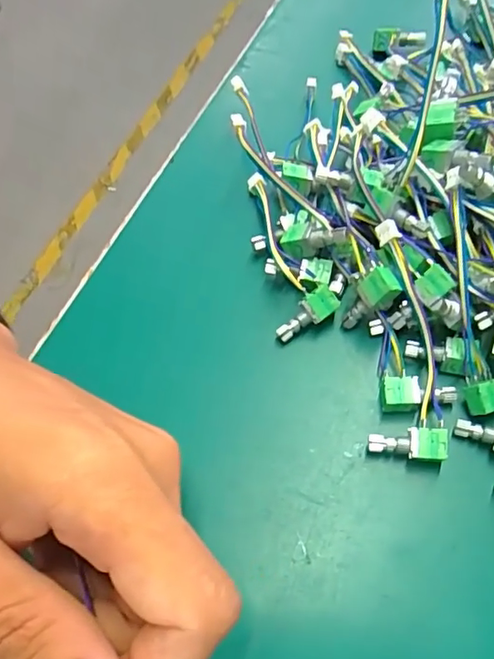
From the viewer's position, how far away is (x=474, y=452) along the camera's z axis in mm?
193

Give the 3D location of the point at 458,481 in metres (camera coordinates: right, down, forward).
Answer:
(0.081, 0.059, 0.188)

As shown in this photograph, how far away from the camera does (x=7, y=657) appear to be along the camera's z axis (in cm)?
11.4

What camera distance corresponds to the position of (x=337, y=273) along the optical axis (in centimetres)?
23.3

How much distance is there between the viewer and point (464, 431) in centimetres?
19.2

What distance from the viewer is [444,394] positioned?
199 millimetres

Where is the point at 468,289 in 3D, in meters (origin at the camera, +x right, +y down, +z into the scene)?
(0.088, -0.014, 0.206)

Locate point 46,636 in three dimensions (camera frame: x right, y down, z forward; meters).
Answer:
(-0.046, 0.071, 0.115)

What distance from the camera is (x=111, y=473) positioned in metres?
0.122

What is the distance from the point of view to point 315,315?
22.0 cm

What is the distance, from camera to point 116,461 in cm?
12.4

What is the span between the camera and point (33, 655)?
0.113 m
